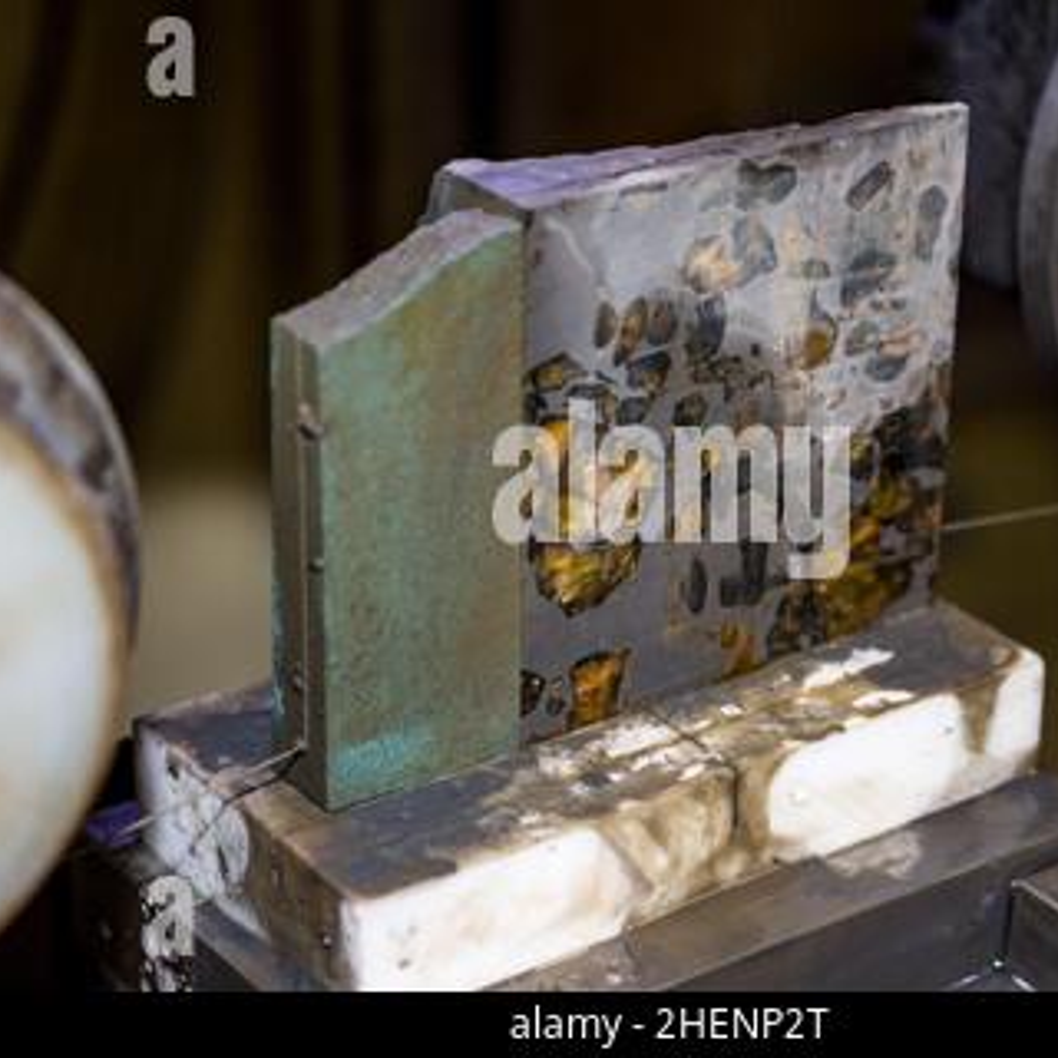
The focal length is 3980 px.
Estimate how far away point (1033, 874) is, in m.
0.831
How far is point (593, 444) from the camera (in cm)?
78.3
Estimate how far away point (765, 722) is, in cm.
81.7
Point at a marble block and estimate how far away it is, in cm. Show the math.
Position in the image: (593, 805)
Opposite edges: (176, 871), (1036, 719)
Size in the image = √((1036 − 176)² + (871 − 719)²) = 873 px
True size ≈ 17.4 cm
Distance = focal length × true size / size in the image = 3980 × 17.4 / 873 = 79.3 cm
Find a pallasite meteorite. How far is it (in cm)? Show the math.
Position in the image: (738, 355)
Opposite edges: (646, 699), (805, 130)
Size in the image = √((805 − 646)² + (699 − 130)²) = 591 px
True size ≈ 11.9 cm
Distance = focal length × true size / size in the image = 3980 × 11.9 / 591 = 80.1 cm
